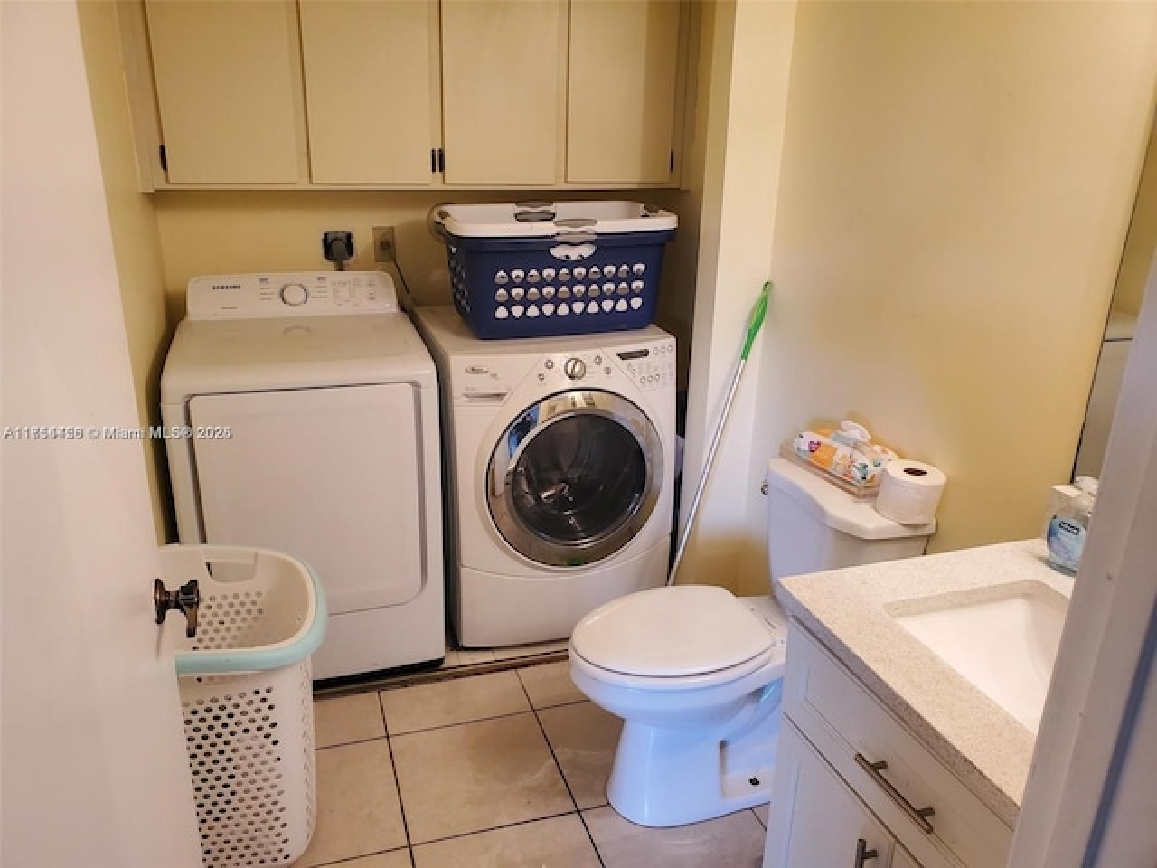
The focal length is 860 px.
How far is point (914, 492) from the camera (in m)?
1.723
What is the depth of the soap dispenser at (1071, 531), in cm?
133.3
